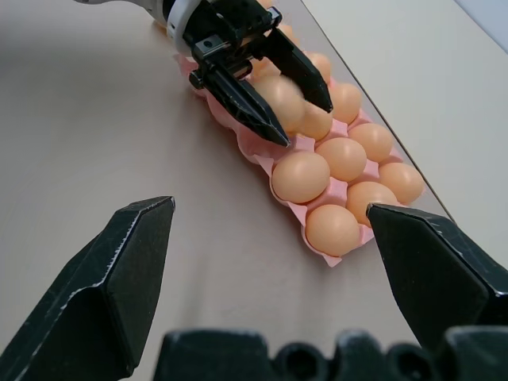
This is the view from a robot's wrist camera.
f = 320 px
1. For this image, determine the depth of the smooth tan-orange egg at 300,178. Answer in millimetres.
Approx. 230mm
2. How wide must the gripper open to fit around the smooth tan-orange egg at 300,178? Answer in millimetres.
Approx. 44mm
